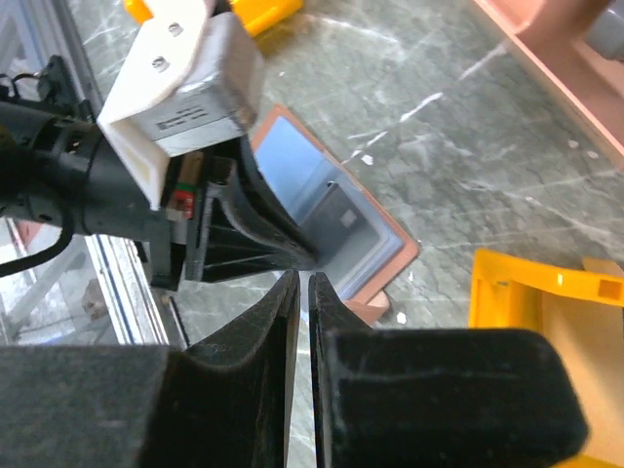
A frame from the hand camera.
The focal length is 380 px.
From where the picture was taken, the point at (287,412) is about 9 cm away.
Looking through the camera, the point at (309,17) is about 29 cm away.
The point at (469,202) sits 24 cm from the camera.
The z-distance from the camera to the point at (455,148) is 24 cm.
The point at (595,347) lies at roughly 20 cm from the camera.
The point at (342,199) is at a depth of 27 cm.
